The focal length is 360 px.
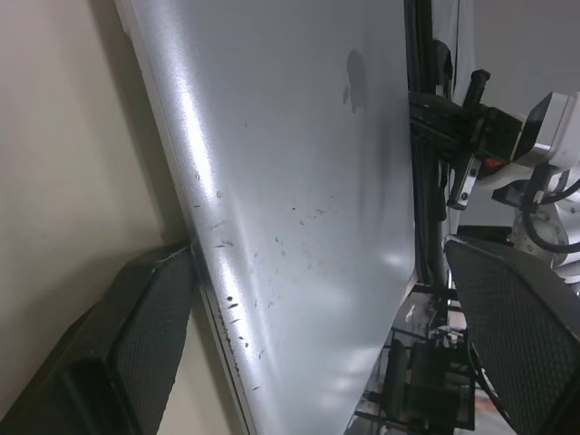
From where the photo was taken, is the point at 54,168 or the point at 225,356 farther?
the point at 225,356

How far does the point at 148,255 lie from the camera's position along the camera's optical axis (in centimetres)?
8.3

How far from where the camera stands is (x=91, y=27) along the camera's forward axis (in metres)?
0.076

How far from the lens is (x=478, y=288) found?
3.35 inches

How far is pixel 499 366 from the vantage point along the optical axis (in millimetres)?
75

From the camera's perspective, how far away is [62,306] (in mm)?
72

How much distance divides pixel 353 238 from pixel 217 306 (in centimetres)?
9.6

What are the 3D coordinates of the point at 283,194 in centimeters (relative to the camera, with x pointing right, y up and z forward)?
(-0.2, 0.7, 11.2)

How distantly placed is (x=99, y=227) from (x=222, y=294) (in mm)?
33

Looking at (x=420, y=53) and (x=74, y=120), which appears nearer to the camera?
(x=74, y=120)

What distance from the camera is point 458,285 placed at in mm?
95

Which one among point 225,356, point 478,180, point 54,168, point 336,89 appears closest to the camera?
point 54,168

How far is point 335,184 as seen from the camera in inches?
5.91

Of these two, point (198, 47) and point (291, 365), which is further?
point (291, 365)

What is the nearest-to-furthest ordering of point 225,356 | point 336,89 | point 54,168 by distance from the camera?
point 54,168 → point 225,356 → point 336,89

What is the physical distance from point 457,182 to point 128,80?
0.262 m

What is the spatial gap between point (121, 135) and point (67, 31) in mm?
23

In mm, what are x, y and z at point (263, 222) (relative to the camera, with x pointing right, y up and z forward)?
(-8, -2, 103)

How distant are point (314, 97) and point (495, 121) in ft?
0.647

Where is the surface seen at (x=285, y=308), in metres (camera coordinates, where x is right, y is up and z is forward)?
(-0.001, -0.030, 0.115)

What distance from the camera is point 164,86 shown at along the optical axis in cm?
7.8

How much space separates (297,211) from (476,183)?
23.2cm

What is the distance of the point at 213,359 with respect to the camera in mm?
101
